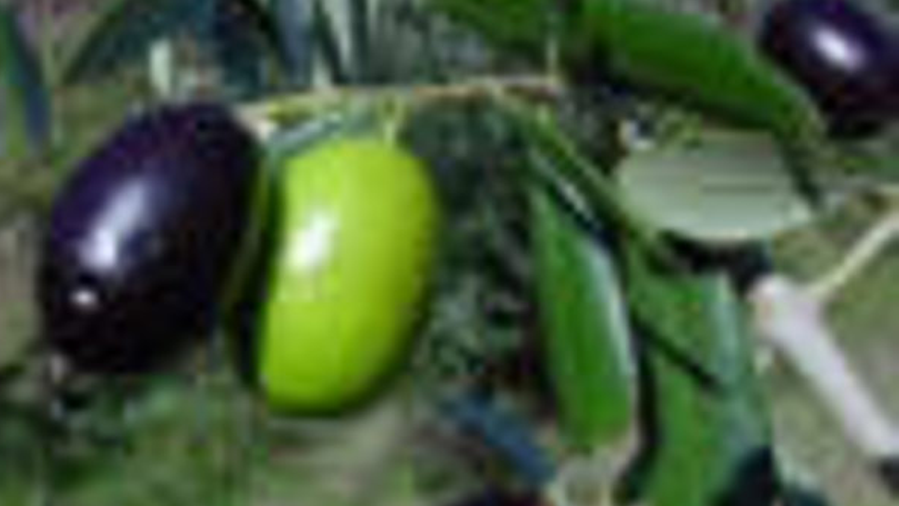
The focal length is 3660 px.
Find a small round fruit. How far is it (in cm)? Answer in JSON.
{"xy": [343, 272], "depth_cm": 29.6}
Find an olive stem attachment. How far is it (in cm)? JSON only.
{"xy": [403, 93], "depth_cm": 28.9}
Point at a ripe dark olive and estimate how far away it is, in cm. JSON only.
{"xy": [148, 237], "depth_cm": 28.8}
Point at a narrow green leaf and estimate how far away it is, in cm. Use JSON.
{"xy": [699, 412], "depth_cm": 29.1}
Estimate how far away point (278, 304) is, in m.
0.293
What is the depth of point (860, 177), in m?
0.278
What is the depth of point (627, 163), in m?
0.277
